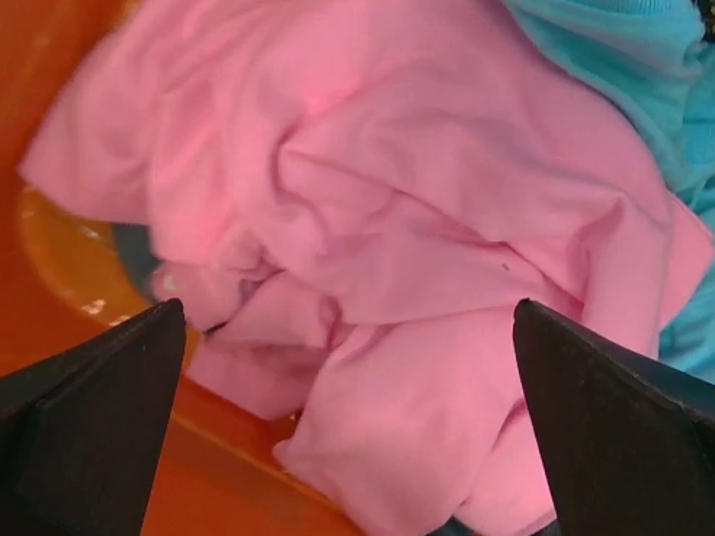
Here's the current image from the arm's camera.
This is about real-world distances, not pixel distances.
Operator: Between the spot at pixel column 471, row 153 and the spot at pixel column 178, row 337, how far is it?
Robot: Roughly 4.6 inches.
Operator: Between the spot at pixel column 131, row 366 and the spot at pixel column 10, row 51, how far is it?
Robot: Roughly 6.8 inches.
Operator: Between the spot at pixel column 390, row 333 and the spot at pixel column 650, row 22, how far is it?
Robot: Roughly 5.3 inches.
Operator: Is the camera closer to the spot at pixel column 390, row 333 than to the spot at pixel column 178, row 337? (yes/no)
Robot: No.
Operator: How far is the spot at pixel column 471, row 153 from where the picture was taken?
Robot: Roughly 7.9 inches.
